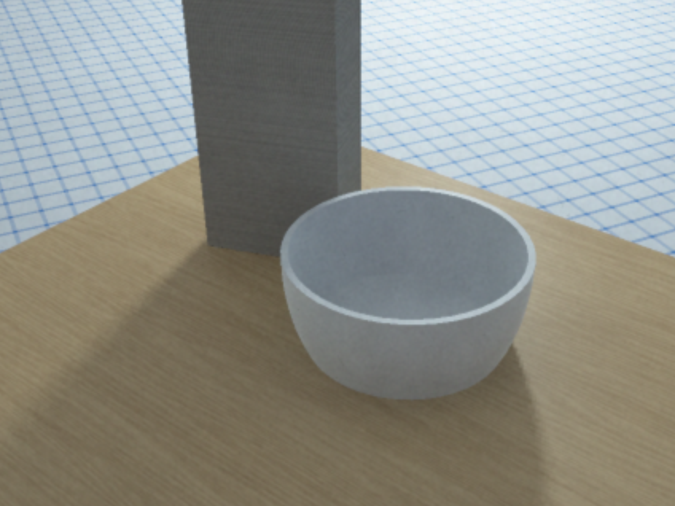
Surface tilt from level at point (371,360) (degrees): 81
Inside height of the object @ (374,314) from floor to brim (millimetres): 47
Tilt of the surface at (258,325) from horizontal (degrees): 0
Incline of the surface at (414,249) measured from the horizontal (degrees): 75
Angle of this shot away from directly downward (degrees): 57
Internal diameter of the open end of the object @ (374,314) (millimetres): 112
